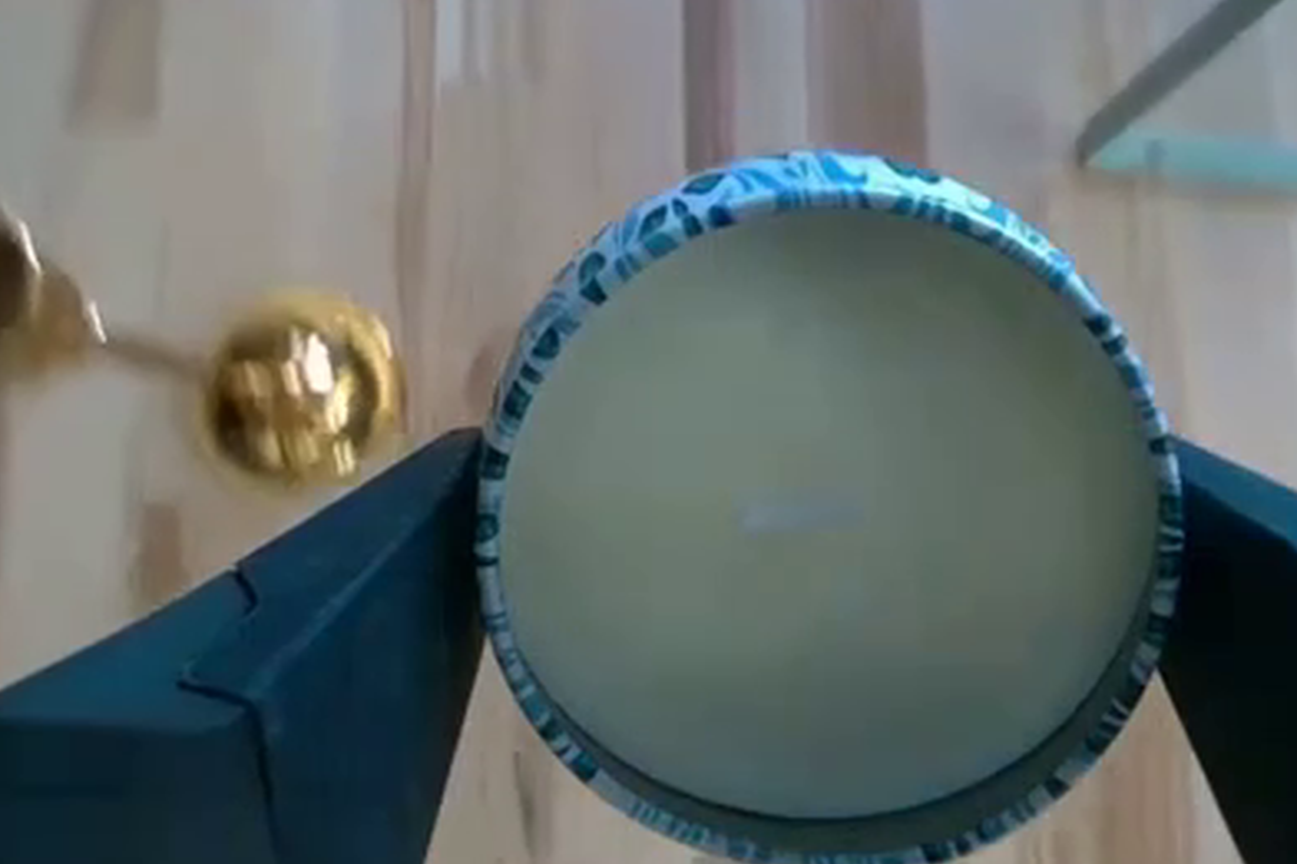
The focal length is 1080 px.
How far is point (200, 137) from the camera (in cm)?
37.0
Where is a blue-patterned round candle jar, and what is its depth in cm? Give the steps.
Location: (832, 484)
Endpoints: (481, 514), (1179, 514)
Apparent size = 1179 − 481 = 698 px
Actual size ≈ 5.8 cm
Distance from the camera = focal length × actual size ÷ apparent size = 1080 × 5.8 ÷ 698 = 9.0 cm
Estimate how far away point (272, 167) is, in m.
0.370
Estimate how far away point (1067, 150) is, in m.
0.395
